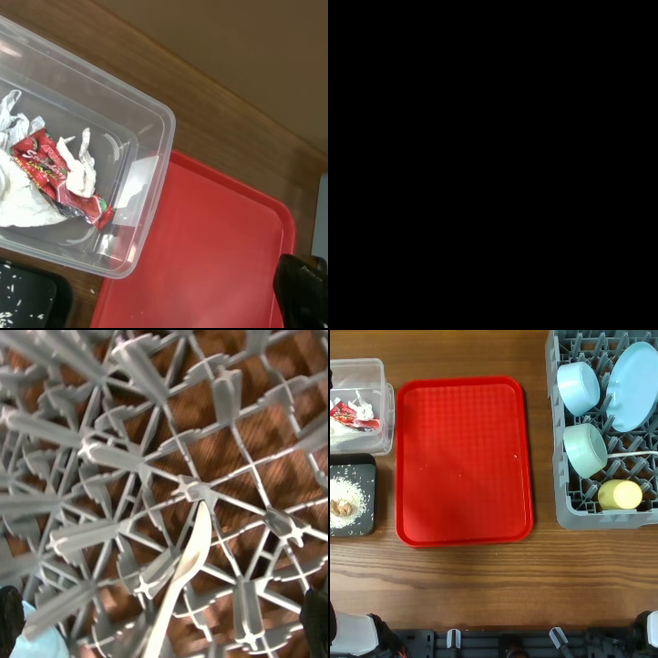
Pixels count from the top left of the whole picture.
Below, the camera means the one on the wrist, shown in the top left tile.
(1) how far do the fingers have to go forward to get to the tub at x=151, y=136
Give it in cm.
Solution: That'd be 25.7 cm.
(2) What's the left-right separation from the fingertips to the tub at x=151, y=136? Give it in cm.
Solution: Maybe 2.1 cm right.
